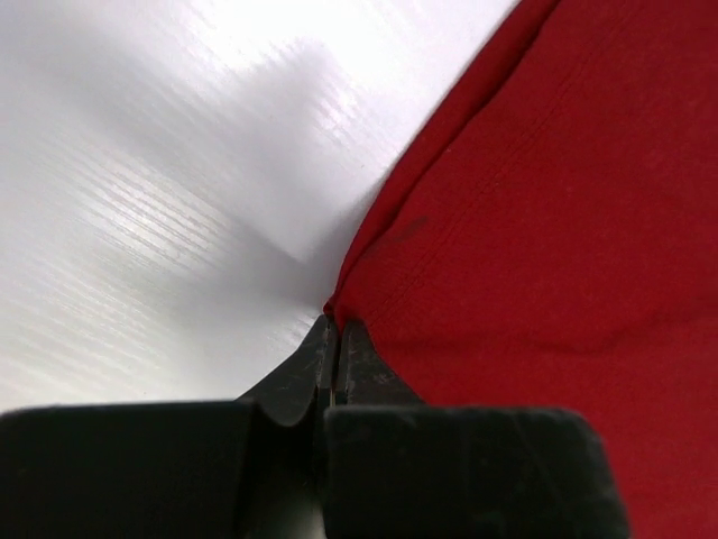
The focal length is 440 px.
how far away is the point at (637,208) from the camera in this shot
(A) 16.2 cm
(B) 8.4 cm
A
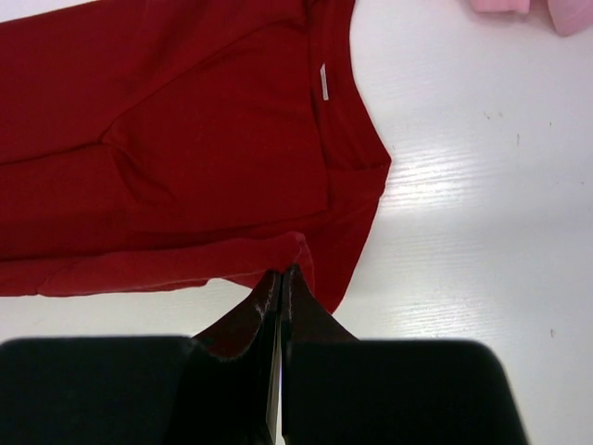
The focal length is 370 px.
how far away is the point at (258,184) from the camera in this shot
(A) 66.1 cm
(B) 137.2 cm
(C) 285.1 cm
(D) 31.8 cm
D
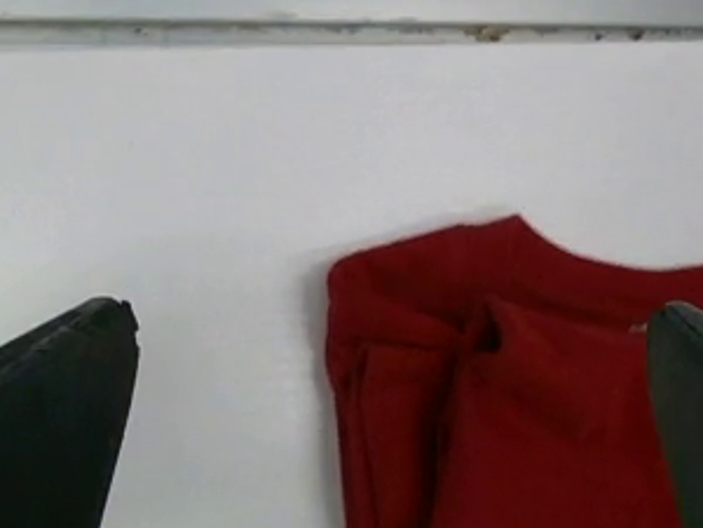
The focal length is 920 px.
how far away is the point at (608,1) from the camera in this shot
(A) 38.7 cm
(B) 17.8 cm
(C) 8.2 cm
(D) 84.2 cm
A
